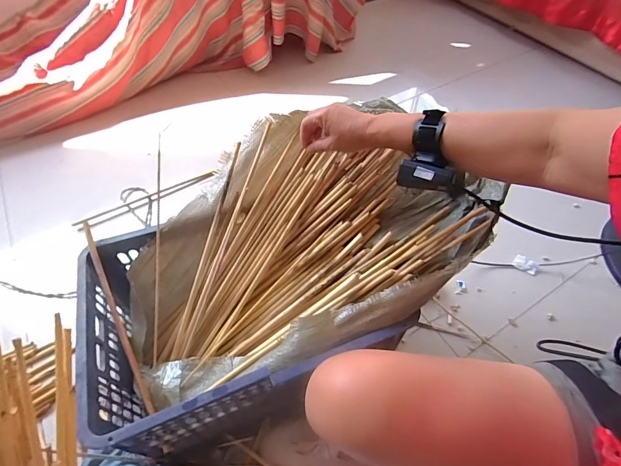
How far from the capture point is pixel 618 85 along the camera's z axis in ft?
4.524

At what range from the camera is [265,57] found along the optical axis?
4.924 feet

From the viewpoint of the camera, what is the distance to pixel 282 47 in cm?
153.4

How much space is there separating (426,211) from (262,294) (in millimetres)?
328

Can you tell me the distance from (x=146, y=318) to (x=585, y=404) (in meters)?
0.648

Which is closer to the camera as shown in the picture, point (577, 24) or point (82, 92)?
point (82, 92)

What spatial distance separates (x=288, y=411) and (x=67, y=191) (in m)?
0.987

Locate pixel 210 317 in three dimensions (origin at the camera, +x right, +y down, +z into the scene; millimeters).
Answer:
(-181, 152, 658)

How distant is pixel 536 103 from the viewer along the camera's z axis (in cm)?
152.7

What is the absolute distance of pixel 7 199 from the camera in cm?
108.2

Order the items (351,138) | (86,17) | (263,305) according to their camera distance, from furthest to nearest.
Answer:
(86,17) → (263,305) → (351,138)

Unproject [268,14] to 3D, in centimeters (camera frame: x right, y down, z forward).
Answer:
(-15.2, -79.3, 132.2)

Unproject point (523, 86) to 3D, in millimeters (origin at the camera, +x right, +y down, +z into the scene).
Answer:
(880, -606, 1504)

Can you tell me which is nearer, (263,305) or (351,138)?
(351,138)

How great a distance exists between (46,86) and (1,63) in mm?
344

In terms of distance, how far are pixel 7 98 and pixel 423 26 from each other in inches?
67.30

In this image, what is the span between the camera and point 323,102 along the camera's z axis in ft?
4.698

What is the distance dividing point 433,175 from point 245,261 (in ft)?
1.192

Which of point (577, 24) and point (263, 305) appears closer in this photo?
point (263, 305)

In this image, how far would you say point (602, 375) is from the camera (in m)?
0.398

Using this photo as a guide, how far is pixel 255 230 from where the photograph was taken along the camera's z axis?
2.195 ft

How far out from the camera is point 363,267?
0.600m

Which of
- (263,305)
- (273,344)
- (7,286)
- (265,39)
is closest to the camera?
(273,344)
